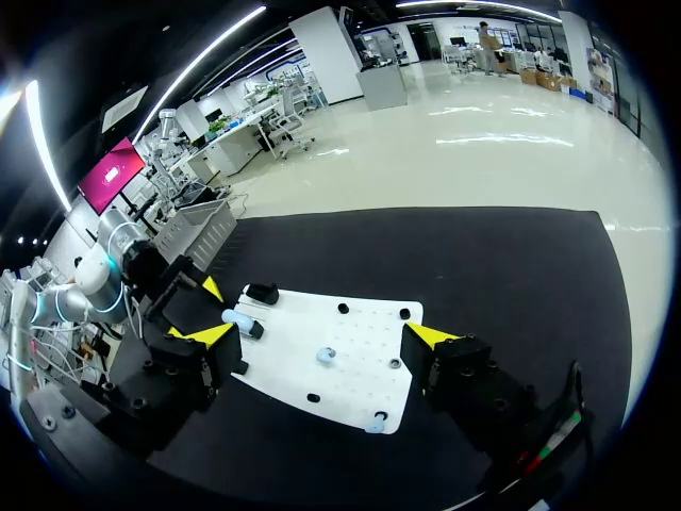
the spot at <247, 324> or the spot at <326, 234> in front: the spot at <247, 324>
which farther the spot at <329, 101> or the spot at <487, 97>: the spot at <329, 101>
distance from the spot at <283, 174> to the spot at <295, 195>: 2.2 ft
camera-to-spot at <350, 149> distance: 8.0 ft
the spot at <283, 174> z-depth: 8.7 ft
